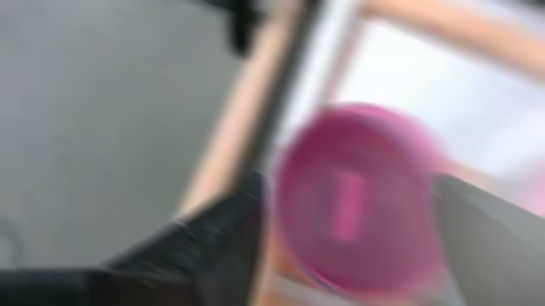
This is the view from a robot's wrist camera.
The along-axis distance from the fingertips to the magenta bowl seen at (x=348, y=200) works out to 97 mm.
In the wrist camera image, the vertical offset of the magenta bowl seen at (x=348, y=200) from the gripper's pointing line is 60 mm down.
